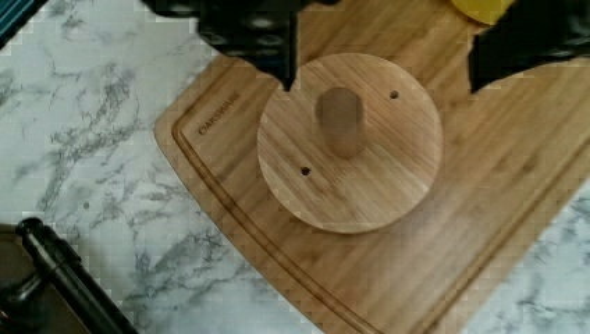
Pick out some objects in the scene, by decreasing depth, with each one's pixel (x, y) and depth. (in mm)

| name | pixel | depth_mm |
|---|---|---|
| wooden cutting board | [515, 150] | 334 |
| round wooden lid | [397, 164] | 320 |

